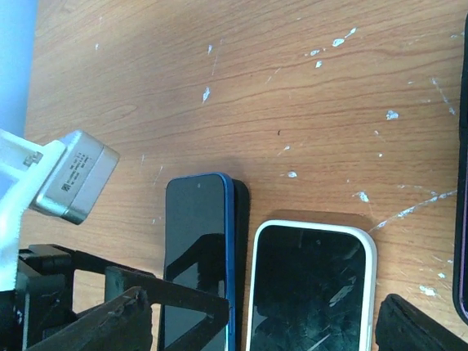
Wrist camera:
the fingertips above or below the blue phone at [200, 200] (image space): below
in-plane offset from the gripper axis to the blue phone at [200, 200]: left 4.5 centimetres / down 3.3 centimetres
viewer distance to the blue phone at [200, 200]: 22.2 centimetres
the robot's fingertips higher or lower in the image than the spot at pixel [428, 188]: lower
